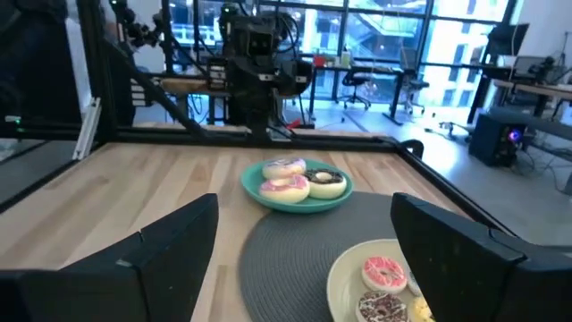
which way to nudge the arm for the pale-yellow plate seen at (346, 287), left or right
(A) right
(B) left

A

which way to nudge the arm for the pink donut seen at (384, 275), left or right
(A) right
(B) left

A

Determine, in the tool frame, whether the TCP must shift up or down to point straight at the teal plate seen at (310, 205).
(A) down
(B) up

A

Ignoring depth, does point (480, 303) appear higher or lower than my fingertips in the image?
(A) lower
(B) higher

A

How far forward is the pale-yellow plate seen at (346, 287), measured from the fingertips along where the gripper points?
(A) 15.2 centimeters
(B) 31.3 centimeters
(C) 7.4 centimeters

A

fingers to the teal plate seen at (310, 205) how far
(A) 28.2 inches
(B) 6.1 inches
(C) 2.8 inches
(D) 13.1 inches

D

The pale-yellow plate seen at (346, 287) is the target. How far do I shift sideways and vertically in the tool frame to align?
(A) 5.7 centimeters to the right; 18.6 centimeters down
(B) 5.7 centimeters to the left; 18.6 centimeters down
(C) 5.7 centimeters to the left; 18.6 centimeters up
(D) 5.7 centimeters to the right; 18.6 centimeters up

A

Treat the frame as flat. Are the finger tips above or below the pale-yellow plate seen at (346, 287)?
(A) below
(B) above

B

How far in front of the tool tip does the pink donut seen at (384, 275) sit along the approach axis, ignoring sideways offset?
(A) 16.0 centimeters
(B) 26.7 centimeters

A

